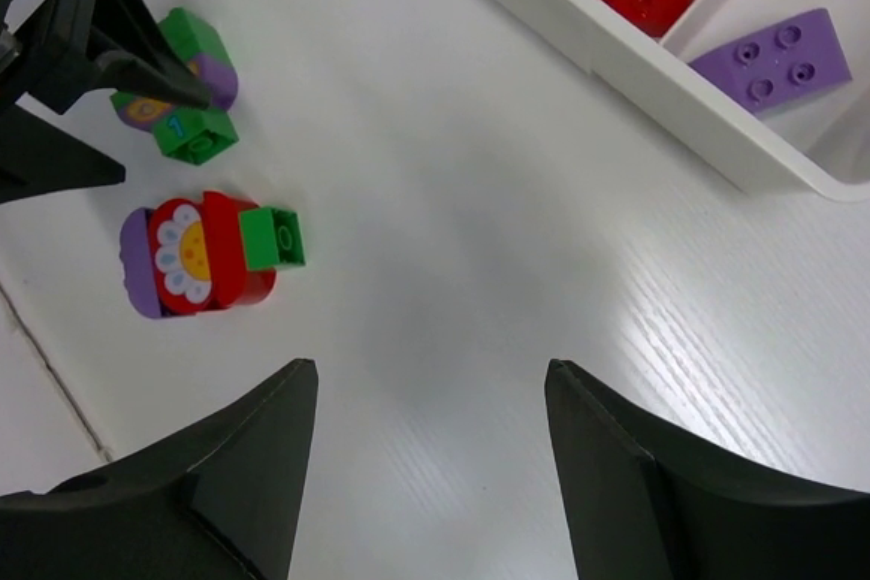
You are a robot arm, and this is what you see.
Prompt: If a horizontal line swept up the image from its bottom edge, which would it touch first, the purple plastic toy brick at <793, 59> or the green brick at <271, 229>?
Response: the green brick

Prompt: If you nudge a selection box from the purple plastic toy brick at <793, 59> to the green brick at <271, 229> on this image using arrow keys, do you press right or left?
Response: left

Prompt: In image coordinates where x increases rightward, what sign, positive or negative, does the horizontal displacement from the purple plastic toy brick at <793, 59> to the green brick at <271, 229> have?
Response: negative

